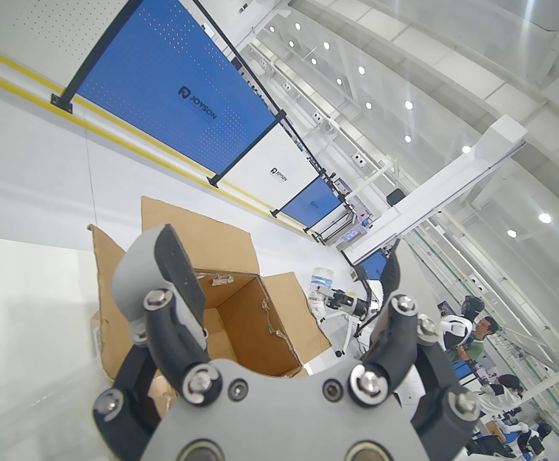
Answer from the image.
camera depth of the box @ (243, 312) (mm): 565
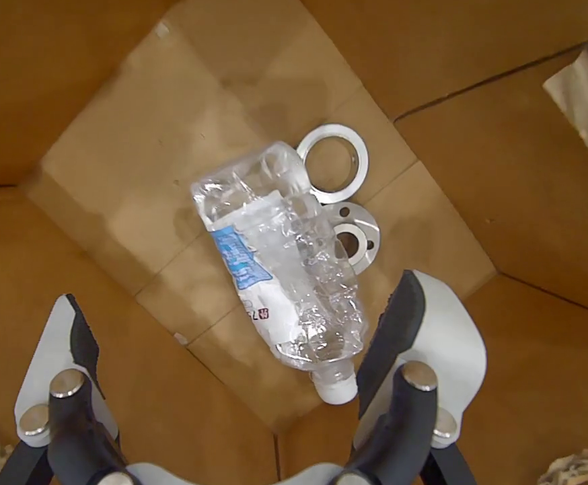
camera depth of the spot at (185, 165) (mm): 224
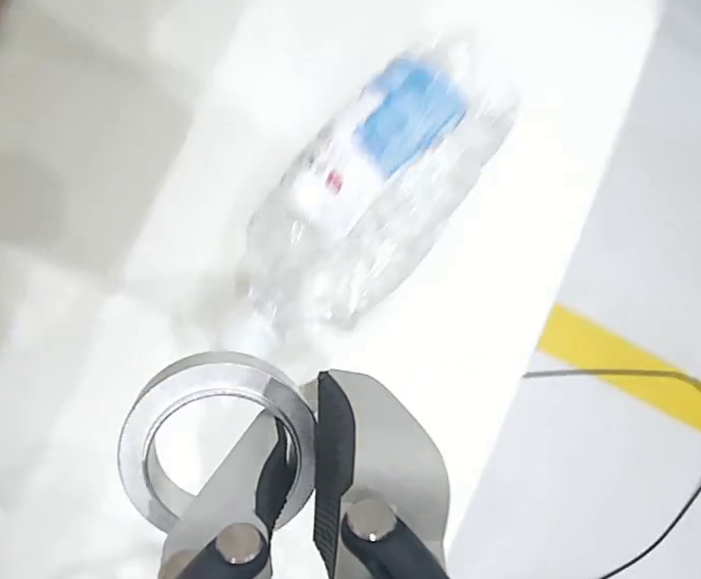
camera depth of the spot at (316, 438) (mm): 115
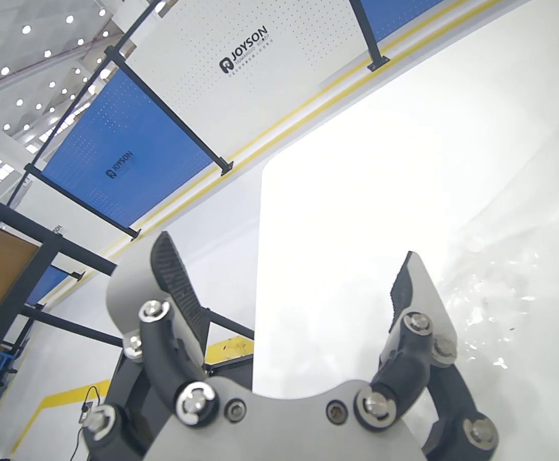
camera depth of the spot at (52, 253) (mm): 377
